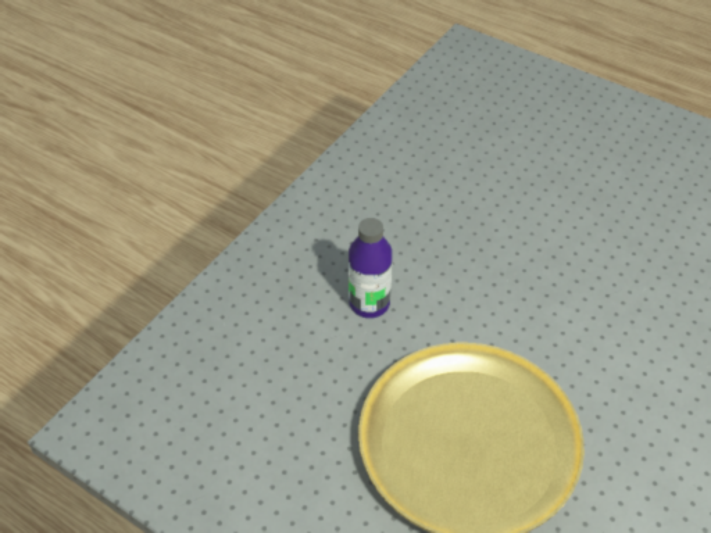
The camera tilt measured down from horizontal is 50°.
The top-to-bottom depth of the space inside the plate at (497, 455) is 2 centimetres.
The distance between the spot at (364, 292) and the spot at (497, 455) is 26 centimetres.
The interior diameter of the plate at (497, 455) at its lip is 25 centimetres.
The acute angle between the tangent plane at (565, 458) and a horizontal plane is 27°.
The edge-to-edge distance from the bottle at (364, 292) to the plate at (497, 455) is 9 centimetres.
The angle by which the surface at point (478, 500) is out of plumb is 90°.
